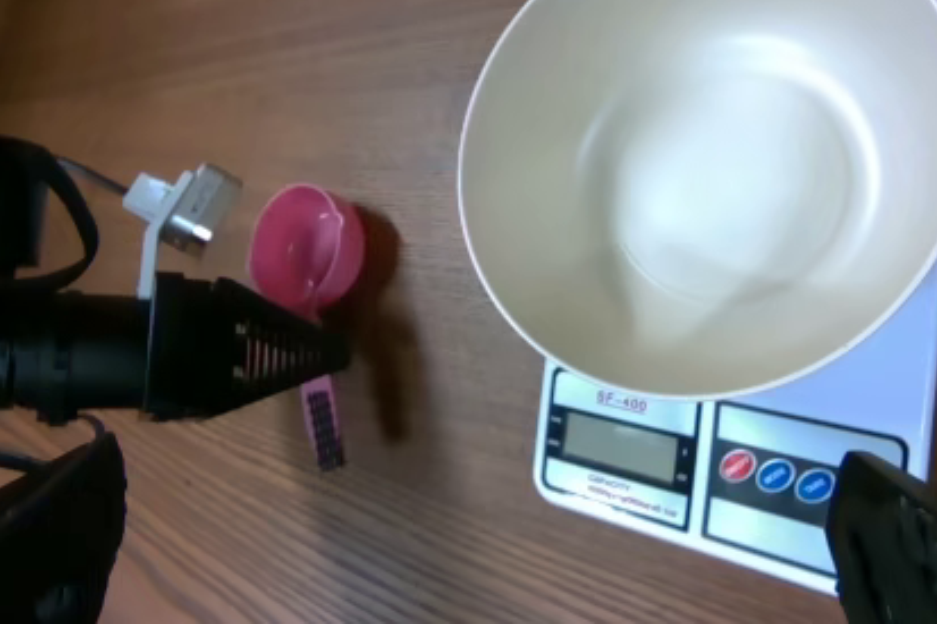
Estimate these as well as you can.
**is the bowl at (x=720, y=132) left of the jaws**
No.

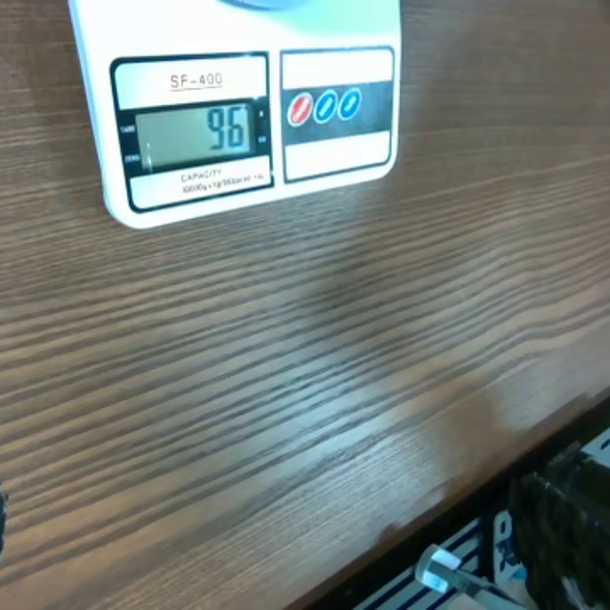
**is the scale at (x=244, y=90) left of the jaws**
Yes.

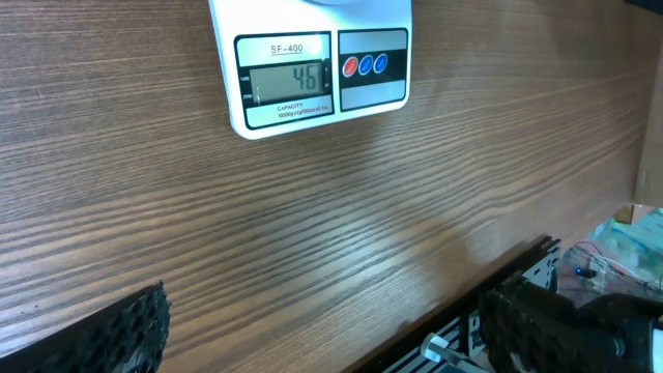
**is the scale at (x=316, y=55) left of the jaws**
Yes.

